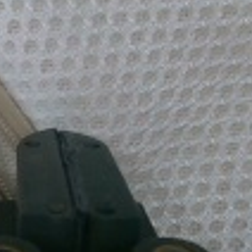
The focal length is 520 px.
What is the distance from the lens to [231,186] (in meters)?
0.12

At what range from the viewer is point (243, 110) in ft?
0.39

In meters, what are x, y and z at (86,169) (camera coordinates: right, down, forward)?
(-0.007, 0.007, 0.085)

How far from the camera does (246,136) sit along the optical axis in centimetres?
11.8

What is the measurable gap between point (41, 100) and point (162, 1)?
0.04 m

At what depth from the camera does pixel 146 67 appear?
0.386ft

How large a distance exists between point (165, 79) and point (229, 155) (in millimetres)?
21

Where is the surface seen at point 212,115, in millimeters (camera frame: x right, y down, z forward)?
(18, -2, 119)

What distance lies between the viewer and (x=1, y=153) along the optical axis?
0.359 ft

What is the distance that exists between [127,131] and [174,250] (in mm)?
47

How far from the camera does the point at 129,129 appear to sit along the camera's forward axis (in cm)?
11.7

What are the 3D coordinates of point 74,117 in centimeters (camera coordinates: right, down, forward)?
(-1.2, -0.2, 11.6)

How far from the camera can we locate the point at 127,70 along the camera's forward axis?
0.385 ft

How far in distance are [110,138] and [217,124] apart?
0.02 m

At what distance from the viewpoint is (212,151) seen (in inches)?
4.62

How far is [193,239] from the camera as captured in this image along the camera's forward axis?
0.10 m
